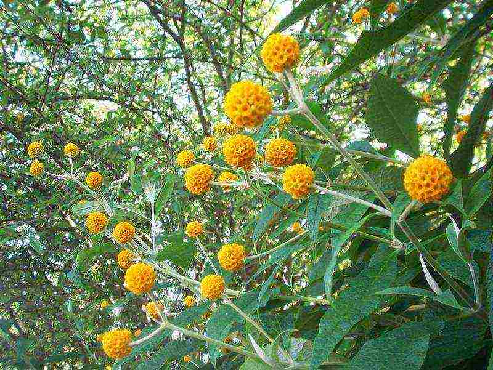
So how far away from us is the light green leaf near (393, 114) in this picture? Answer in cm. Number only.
32.2
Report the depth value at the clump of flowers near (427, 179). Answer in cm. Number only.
28.6
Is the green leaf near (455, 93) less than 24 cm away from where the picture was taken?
No
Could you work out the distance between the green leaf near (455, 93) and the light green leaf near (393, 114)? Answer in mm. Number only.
34
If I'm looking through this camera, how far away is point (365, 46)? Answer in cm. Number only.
26.0
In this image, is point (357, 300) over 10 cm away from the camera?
Yes
